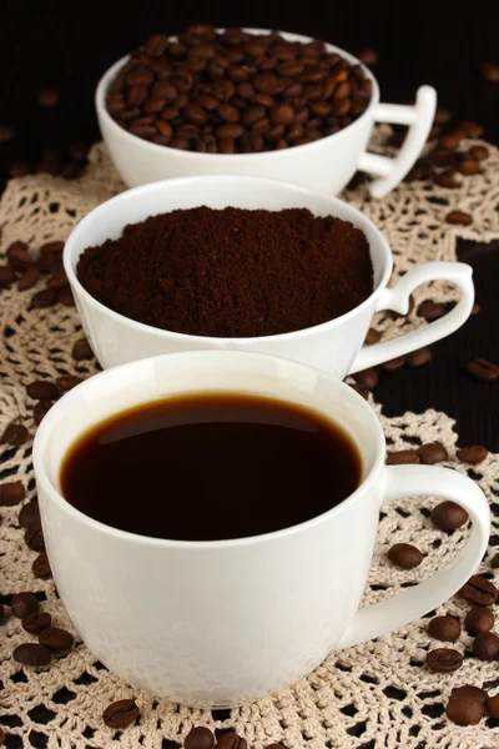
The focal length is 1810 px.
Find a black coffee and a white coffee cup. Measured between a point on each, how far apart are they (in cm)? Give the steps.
Black coffee: at (210, 468), depth ≈ 43.9 cm
White coffee cup: at (243, 579), depth ≈ 40.6 cm
Difference in the image plane ≈ 2.5 cm
Depth difference = 43.9 - 40.6 = 3.3 cm
Total distance = √(difference in the image plane² + depth difference²) = √(2.5² + 3.3²) = 4.1 cm
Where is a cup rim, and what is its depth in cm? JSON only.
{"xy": [217, 543], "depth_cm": 39.9}
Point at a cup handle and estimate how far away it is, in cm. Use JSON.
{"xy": [442, 578], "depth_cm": 45.0}
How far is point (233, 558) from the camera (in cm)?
40.1
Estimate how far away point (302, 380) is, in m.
0.46
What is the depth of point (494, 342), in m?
0.63
